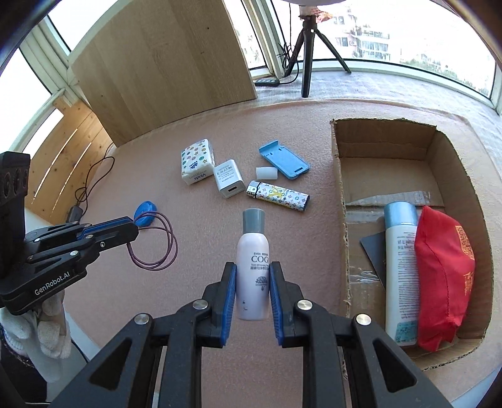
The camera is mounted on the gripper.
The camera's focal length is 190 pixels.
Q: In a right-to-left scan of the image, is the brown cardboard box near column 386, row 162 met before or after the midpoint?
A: Before
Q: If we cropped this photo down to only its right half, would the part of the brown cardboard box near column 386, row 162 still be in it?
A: Yes
